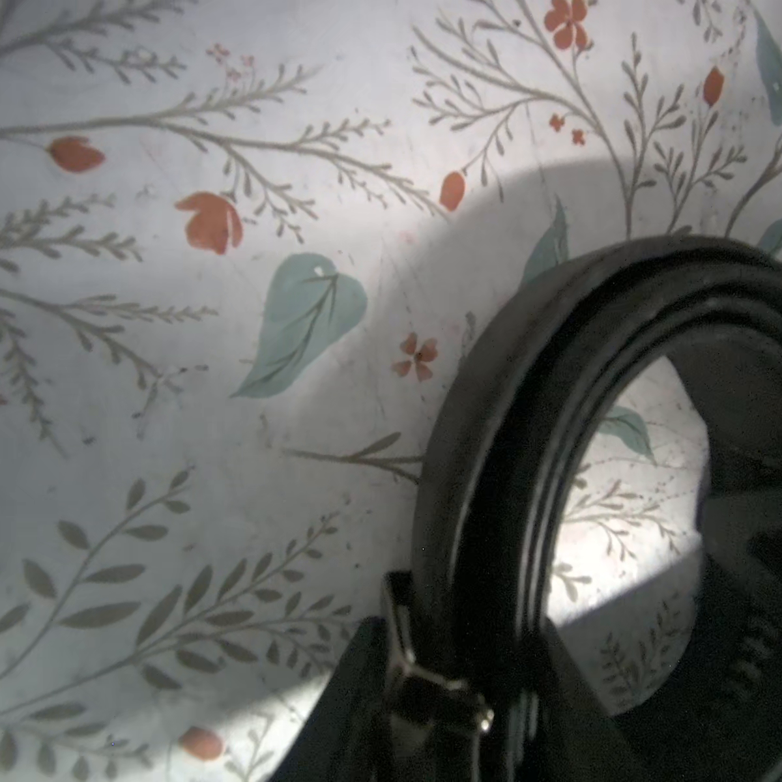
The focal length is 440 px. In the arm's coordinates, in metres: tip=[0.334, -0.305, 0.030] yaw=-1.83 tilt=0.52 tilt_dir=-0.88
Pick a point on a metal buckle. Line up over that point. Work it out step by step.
Metal buckle: pixel (429, 688)
Going straight down, the gripper lands at: (454, 640)
Offset right in the picture ~ -0.010 m
Offset up in the picture ~ 0.002 m
Picture right, in the arm's axes = (cos(yaw), sin(yaw)) = (cos(-1.83), sin(-1.83)) = (-0.256, -0.967)
Picture up, in the arm's axes = (-sin(yaw), cos(yaw)) = (0.967, -0.256)
Move = offset right * picture right + offset up * picture up = -0.010 * (-0.256, -0.967) + 0.002 * (0.967, -0.256) = (0.004, 0.009) m
Goal = tip + move = (0.334, -0.305) + (0.004, 0.009) = (0.338, -0.296) m
Distance to move = sqrt(0.004**2 + 0.009**2) = 0.010 m
Lined up already (within 0.02 m)? 0.010 < 0.02, so yes
